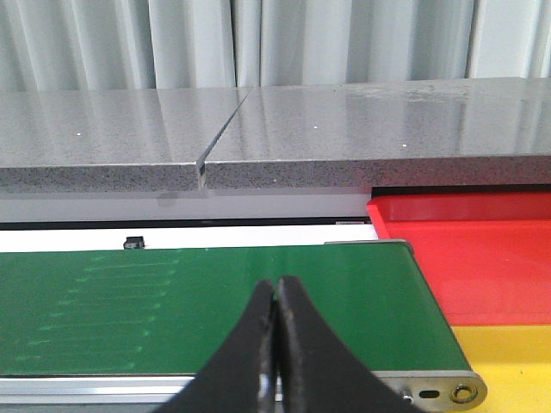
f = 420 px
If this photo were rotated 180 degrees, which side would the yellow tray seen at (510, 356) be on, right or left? left
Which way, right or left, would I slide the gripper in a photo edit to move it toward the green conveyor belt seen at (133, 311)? left
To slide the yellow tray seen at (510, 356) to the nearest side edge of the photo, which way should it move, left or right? right
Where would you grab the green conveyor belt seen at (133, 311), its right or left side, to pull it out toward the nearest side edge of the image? left
